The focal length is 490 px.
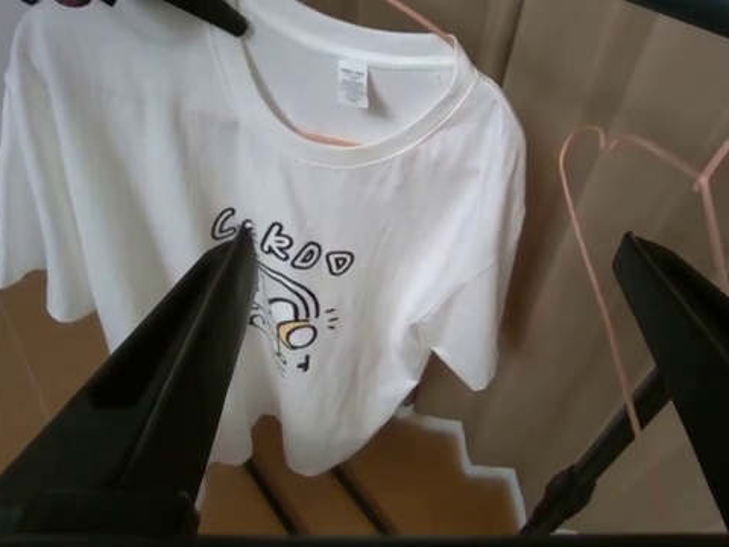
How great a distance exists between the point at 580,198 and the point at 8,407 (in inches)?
53.67

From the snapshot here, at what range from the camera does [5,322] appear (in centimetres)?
140.1

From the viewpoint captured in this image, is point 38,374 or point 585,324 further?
point 38,374

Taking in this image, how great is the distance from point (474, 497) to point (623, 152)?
0.90 meters

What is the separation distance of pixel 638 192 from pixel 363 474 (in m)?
0.89

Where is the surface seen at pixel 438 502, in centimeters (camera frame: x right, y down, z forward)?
(17.7, 54.5, 114.9)

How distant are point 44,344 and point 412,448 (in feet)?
3.35

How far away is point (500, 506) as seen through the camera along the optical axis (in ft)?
3.79

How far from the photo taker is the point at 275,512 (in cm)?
111.7

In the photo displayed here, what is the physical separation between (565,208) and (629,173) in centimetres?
11.7

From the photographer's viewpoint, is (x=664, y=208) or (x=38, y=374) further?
(x=38, y=374)

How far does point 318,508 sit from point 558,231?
2.688 feet

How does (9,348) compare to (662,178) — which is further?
(9,348)

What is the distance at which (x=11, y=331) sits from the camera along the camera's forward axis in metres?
1.38

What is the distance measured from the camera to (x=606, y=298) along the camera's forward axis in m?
0.75

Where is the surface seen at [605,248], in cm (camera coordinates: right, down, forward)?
(36.2, -3.7, 70.8)

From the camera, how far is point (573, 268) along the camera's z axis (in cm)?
77.4

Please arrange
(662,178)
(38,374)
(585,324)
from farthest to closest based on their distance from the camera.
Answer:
(38,374) → (585,324) → (662,178)

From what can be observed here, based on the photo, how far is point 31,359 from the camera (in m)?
1.33

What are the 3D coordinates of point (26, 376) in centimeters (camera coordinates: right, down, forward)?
(-85.7, 26.1, 129.5)

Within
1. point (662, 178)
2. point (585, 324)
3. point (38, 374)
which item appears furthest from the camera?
point (38, 374)

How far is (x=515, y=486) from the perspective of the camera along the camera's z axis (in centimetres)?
119.4

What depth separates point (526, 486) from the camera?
3.881 ft
